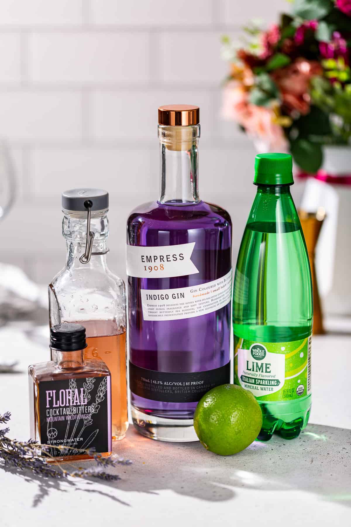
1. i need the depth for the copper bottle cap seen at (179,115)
~80.0 centimetres
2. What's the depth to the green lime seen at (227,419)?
~79.7 centimetres
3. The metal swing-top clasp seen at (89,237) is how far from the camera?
~81.7 centimetres
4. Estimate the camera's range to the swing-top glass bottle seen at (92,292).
~83.7 centimetres
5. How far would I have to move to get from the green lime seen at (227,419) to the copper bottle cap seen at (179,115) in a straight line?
~23.7 centimetres
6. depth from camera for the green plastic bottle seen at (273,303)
~85.0 centimetres
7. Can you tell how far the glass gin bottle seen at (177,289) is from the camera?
~81.3 centimetres
